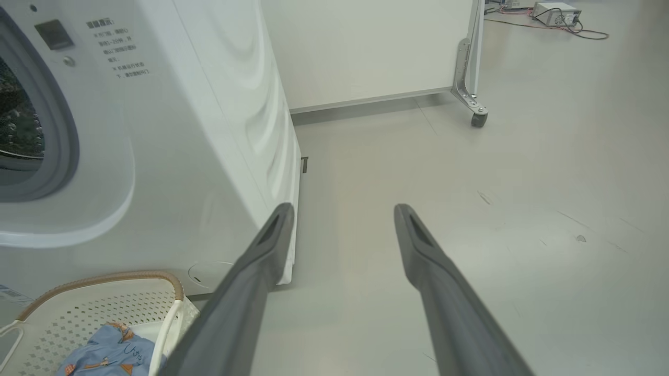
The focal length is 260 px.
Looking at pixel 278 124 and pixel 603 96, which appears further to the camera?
pixel 603 96

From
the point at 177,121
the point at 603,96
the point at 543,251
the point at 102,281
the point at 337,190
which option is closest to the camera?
the point at 177,121

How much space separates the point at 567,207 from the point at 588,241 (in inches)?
3.30

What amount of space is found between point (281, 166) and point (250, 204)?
193mm

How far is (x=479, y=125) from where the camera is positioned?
763 millimetres

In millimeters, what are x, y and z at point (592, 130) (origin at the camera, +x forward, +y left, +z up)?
(688, -736, 151)

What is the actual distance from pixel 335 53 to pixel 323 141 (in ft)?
0.852

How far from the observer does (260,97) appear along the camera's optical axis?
423mm

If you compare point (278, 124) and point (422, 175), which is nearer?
point (278, 124)

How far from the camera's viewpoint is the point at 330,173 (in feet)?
2.289

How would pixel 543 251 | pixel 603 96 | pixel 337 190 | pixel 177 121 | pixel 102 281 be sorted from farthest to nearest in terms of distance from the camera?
pixel 603 96 → pixel 337 190 → pixel 543 251 → pixel 102 281 → pixel 177 121

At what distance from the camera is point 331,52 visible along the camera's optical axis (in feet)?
2.407

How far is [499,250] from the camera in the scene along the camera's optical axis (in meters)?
0.468

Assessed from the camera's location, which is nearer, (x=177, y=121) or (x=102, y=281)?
(x=177, y=121)

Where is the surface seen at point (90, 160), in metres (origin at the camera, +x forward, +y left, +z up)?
(0.270, 0.266, 0.026)

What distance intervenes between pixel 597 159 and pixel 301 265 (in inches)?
30.00

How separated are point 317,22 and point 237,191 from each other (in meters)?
0.594

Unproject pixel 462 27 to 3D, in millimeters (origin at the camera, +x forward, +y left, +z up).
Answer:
(728, -377, 457)

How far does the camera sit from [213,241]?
34.8cm

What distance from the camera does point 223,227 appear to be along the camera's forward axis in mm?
331

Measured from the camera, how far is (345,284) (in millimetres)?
462

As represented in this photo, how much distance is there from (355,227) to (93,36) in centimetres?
48.2

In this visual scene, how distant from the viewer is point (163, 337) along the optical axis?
0.285m
